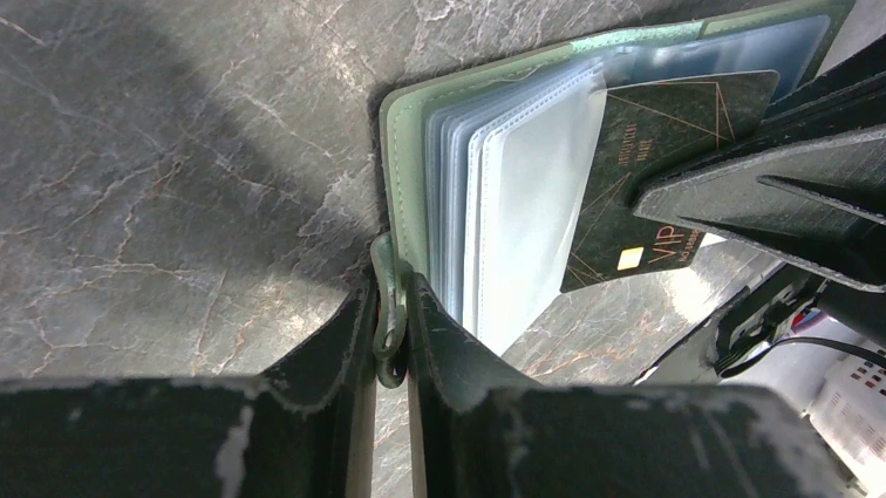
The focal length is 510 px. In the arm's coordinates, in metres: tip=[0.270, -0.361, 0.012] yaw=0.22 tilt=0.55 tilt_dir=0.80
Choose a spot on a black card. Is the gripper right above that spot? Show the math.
Black card: at (673, 120)
Where the gripper would land: (385, 274)
Error right in the picture ~ 0.088 m
Error up in the picture ~ 0.039 m
Picture right, in the arm's axes = (cos(yaw), sin(yaw)) = (cos(0.22), sin(0.22)) = (0.976, 0.218)
Picture up, in the arm's axes = (-sin(yaw), cos(yaw)) = (-0.218, 0.976)
Move = error right * picture right + error up * picture up = 0.088 * (0.976, 0.218) + 0.039 * (-0.218, 0.976) = (0.077, 0.057) m
Target = tip + move = (0.270, -0.361) + (0.077, 0.057) = (0.347, -0.304) m
Distance to move = sqrt(0.077**2 + 0.057**2) = 0.096 m
Lined up (within 0.02 m)? 0.096 >= 0.02, so no
